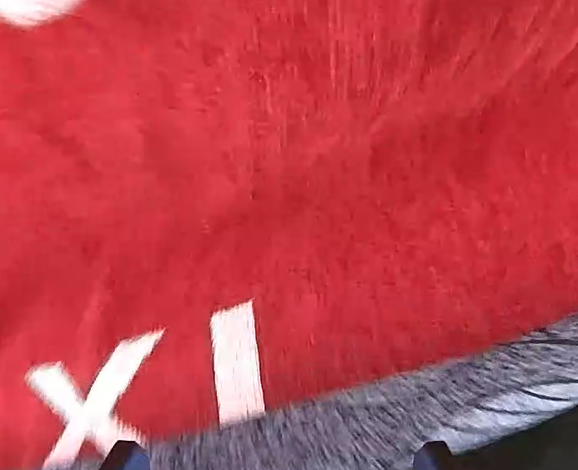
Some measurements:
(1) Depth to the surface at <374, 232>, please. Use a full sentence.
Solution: The surface at <374, 232> appears at a camera distance of 181mm.
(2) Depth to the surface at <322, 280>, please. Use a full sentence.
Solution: The surface at <322, 280> appears at a camera distance of 179mm.
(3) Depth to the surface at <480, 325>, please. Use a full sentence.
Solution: The surface at <480, 325> appears at a camera distance of 167mm.
